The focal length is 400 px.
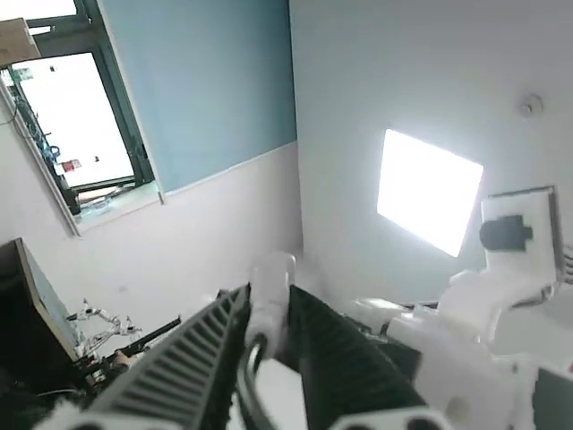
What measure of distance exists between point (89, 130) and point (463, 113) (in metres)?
1.72

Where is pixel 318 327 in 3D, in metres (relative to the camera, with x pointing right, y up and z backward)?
(0.008, -0.029, -0.105)

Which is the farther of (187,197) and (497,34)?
(187,197)

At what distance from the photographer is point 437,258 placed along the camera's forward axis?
2.12 metres

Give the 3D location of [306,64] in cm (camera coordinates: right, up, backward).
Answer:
(10.8, 83.6, -222.6)

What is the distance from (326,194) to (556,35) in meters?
1.56

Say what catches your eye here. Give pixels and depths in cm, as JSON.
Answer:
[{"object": "white two-prong plug", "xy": [270, 273], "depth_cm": 12.4}]

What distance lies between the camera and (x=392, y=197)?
6.825 feet

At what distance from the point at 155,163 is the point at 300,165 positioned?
97.8 cm

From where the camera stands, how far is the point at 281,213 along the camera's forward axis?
294.9 centimetres

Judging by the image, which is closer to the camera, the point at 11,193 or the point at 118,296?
the point at 11,193

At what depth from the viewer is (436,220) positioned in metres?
1.91

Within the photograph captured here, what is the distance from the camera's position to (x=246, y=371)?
0.10m

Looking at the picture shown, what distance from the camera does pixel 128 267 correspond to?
2456mm

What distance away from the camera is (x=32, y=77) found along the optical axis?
5.750 ft

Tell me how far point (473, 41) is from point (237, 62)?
1145 millimetres

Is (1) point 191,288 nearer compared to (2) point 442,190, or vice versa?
(2) point 442,190

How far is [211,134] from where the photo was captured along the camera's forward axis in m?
2.25
